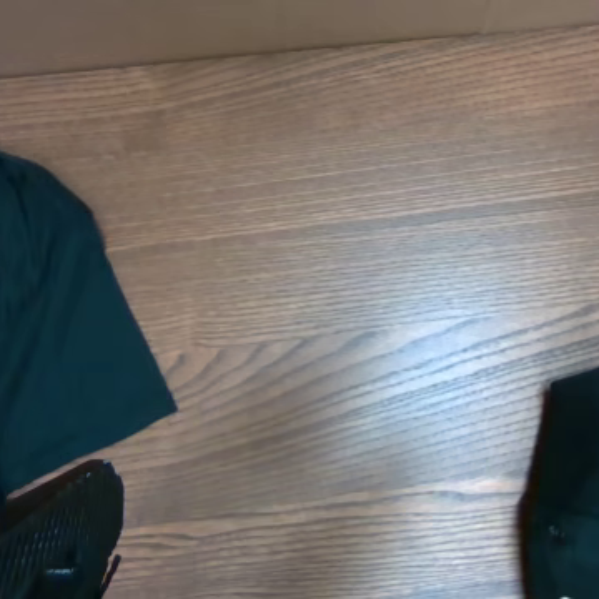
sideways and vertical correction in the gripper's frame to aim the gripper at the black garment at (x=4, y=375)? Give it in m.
left 0.280, down 0.152
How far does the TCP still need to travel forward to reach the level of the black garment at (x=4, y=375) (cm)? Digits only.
26.1
